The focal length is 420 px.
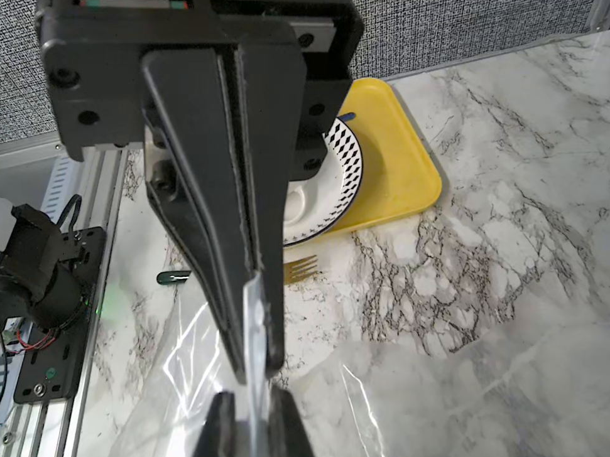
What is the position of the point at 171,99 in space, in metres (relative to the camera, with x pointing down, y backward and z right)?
(-0.031, -0.102, -0.034)

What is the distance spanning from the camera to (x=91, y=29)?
0.099 meters

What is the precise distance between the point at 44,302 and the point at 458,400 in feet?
1.358

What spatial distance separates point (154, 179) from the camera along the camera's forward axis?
0.396 feet

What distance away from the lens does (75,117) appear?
115 mm

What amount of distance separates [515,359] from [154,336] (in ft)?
1.165

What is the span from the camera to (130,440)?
0.416 m

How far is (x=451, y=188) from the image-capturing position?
0.512 m

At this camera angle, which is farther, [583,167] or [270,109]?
[583,167]

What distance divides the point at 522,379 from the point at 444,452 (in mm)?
91

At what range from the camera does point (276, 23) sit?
12.0 centimetres

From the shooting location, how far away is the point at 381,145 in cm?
54.8

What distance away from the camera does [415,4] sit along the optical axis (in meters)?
0.581

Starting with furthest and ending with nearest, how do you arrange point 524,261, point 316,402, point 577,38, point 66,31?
point 577,38
point 524,261
point 316,402
point 66,31

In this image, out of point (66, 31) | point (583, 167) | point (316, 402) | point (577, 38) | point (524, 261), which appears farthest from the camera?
point (577, 38)

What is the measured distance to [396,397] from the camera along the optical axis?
411 mm

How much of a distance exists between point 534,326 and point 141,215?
45.8 cm

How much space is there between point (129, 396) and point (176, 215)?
1.271 ft

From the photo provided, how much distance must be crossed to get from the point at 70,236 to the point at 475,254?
49.1 cm

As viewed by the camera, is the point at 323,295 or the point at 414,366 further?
the point at 323,295

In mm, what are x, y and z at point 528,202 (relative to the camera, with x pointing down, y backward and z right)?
(-30, -492, 238)

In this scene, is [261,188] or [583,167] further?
[583,167]

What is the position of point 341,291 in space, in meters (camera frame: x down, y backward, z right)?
(0.059, -0.466, 0.035)
